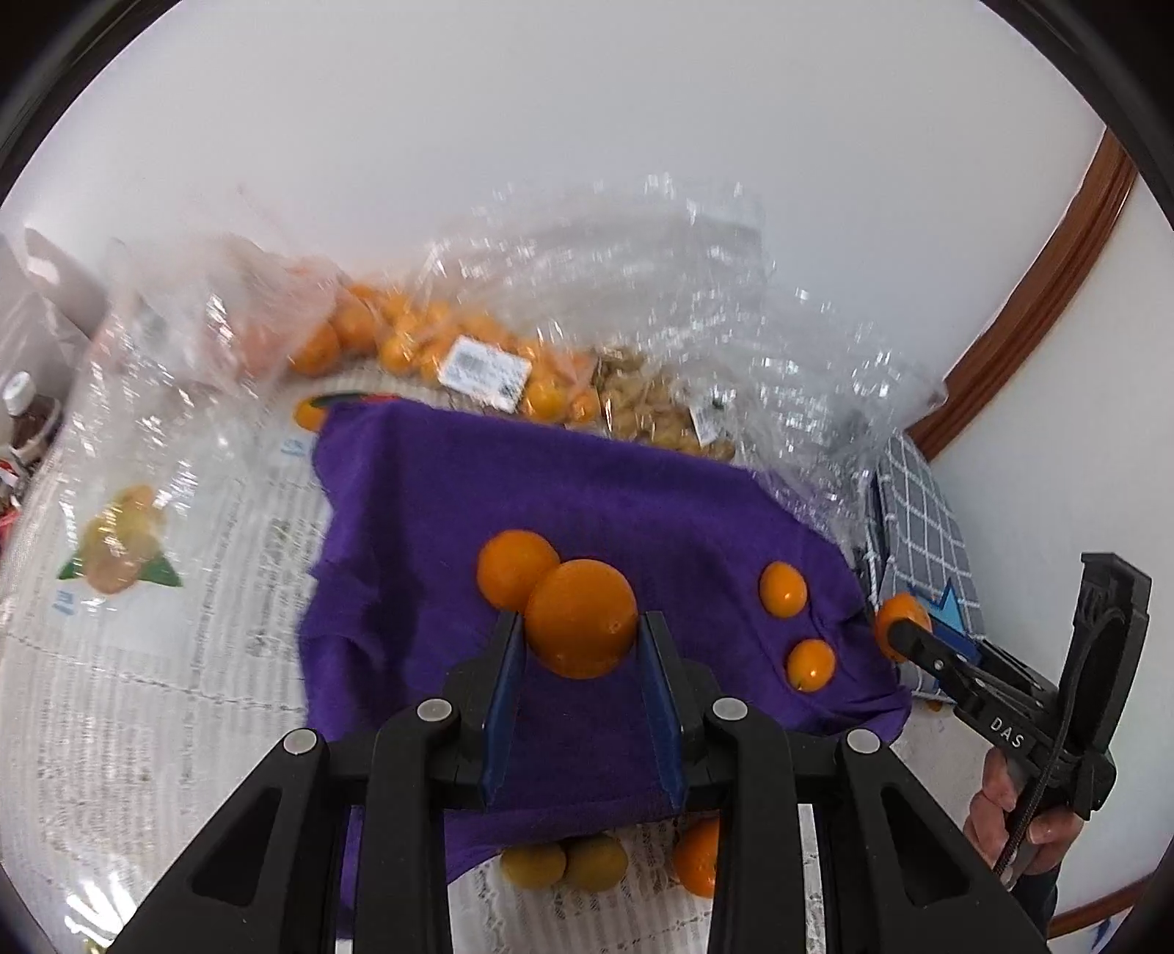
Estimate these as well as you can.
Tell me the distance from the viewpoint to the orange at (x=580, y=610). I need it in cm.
11.3 centimetres.

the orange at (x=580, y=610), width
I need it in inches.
1.2 inches.

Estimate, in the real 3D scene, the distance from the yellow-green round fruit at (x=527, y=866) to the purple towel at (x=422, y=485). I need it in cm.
19.0 centimetres.

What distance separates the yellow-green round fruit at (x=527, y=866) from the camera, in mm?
130 millimetres.

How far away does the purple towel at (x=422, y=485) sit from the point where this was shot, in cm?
23.1 centimetres.

